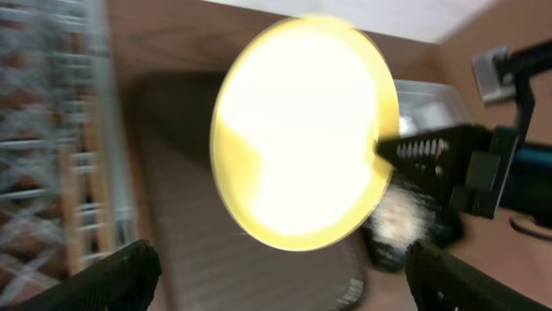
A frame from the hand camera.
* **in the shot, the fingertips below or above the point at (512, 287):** above
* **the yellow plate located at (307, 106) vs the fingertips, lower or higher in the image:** higher
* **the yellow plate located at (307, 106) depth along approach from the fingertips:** 15.9 centimeters
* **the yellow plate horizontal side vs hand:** right
